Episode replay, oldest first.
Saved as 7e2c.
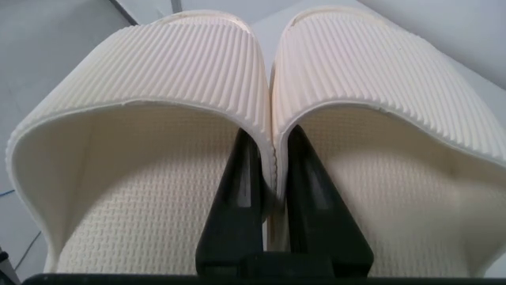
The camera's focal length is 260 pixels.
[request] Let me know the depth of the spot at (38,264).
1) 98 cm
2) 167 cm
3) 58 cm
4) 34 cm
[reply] 1)
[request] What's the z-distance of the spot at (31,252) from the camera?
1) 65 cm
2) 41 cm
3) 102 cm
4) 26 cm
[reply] 3)
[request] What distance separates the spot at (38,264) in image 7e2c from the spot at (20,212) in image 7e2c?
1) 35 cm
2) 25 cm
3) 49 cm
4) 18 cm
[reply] 2)
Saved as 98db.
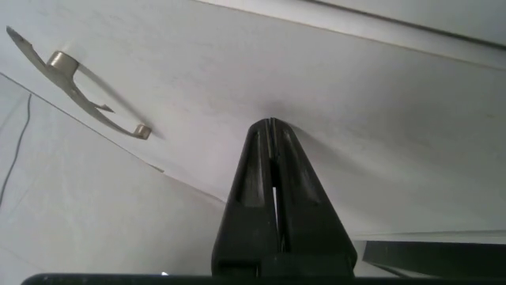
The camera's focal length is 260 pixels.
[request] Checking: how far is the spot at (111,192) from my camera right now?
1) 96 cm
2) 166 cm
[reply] 1)
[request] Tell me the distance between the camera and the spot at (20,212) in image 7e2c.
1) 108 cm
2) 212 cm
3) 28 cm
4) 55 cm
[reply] 1)
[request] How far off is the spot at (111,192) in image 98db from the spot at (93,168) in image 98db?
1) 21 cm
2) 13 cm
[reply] 2)
